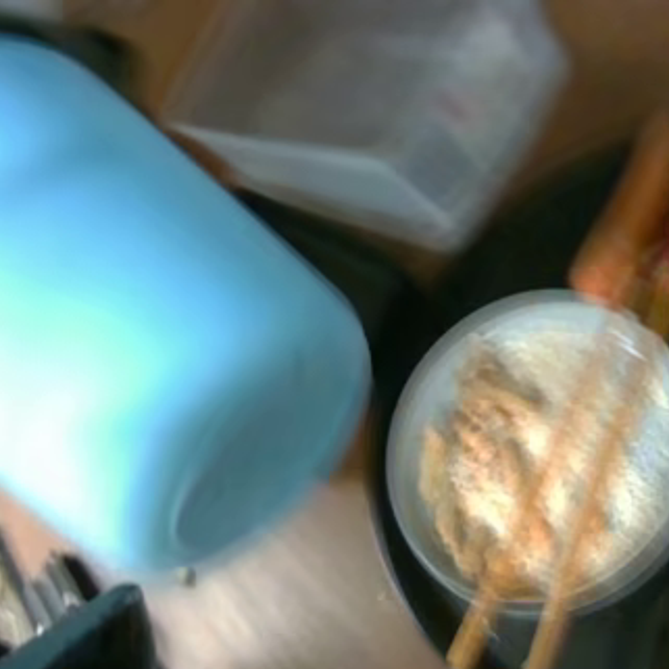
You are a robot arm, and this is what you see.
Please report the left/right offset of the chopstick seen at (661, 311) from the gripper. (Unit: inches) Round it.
6 in right

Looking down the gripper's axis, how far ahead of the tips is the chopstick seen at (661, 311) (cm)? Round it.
30 cm

